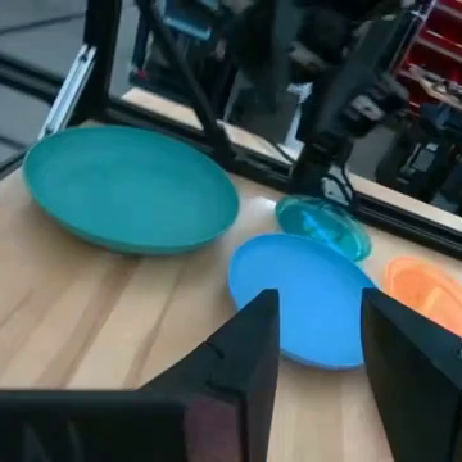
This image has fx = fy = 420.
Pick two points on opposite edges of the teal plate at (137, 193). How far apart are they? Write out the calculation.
Real span ≈ 23.4 cm
Edges: (25, 177), (237, 203)
Apparent span = √((237 − 25)² + (203 − 177)²) = 214 px
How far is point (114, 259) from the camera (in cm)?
42.5
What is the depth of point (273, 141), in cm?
76.6
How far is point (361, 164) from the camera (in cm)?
313.1
